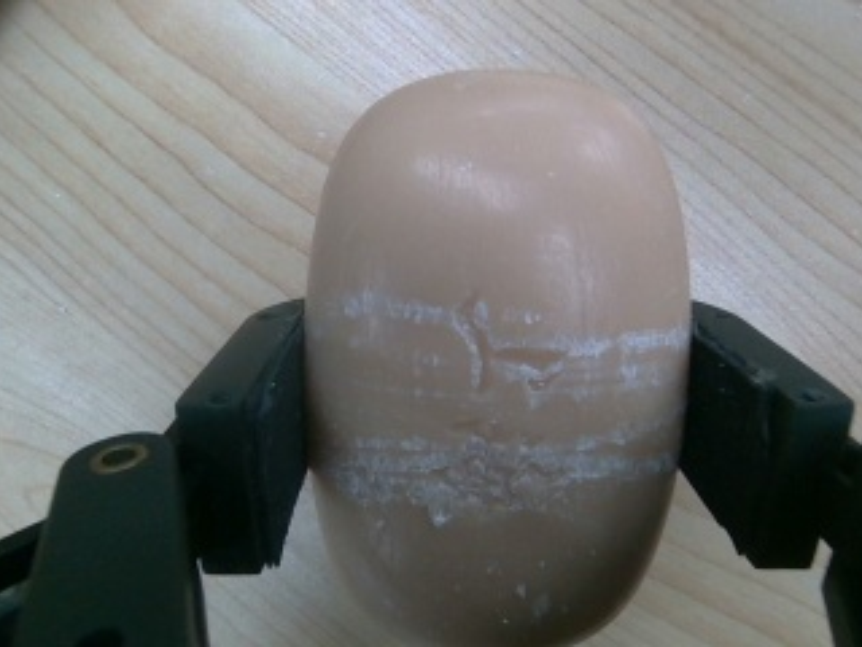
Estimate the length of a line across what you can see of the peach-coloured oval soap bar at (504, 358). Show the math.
True span ≈ 5.4 cm
Edges: (308, 358), (685, 358)
Span in the image = 685 - 308 = 377 px
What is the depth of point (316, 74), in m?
0.138
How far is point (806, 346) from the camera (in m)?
0.142
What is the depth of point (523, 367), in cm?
7.5
